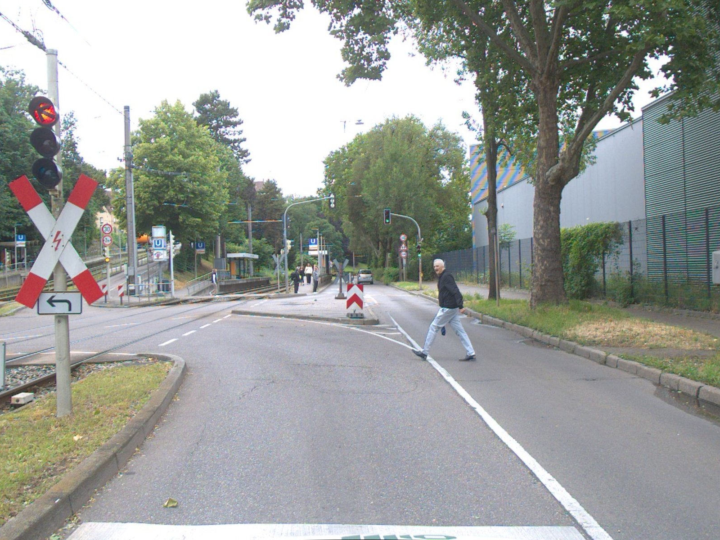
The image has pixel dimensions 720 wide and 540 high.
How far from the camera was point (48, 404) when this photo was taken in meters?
8.23

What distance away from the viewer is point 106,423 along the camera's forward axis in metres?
6.80

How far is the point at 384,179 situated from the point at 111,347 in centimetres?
5426

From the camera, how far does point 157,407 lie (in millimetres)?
7428

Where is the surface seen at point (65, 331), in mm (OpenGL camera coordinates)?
(-8425, -1687, -20766)

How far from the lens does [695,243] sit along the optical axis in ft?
62.6

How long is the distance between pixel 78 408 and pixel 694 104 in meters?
13.4

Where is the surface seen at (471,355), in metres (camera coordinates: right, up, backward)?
(1.95, -1.43, -12.77)

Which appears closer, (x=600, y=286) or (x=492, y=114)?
(x=492, y=114)

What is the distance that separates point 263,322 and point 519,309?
784 cm

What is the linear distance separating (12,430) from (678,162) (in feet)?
81.7

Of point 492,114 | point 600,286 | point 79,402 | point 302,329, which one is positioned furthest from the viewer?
point 600,286

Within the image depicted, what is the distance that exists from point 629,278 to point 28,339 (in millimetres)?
17961

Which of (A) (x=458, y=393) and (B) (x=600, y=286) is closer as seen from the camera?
(A) (x=458, y=393)

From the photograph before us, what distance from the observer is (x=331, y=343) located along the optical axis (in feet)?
51.0

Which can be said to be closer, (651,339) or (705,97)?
(651,339)

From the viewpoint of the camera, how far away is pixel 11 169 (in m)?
74.6

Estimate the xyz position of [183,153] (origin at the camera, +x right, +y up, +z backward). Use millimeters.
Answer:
(-14313, 8981, -58858)

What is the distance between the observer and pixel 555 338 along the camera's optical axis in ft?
52.0

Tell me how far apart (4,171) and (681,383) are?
73.1 metres

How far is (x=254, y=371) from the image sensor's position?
1102 cm

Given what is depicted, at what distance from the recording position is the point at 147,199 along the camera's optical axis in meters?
56.2

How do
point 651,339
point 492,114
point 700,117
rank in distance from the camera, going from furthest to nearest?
point 492,114 → point 700,117 → point 651,339
